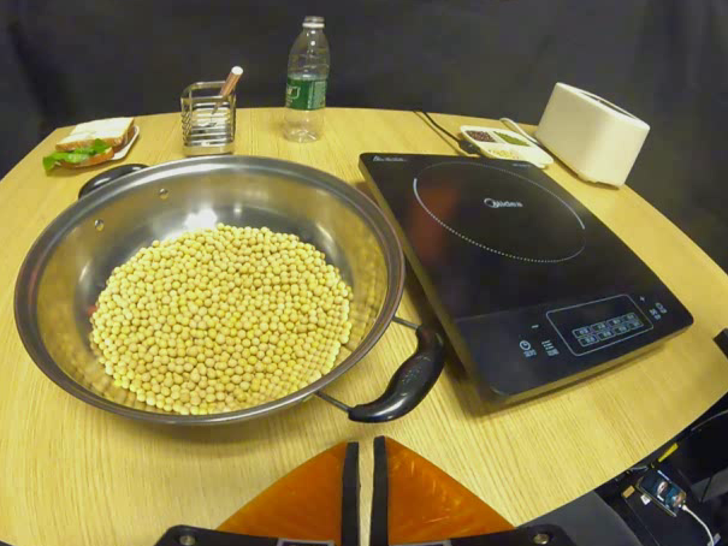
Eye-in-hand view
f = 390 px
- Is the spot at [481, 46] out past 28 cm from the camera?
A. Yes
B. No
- A
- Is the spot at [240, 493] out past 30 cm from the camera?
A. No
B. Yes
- A
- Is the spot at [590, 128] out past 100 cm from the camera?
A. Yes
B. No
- B
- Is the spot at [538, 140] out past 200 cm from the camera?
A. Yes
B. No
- B
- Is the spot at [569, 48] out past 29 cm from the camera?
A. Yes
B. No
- A
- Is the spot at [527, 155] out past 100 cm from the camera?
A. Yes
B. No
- B
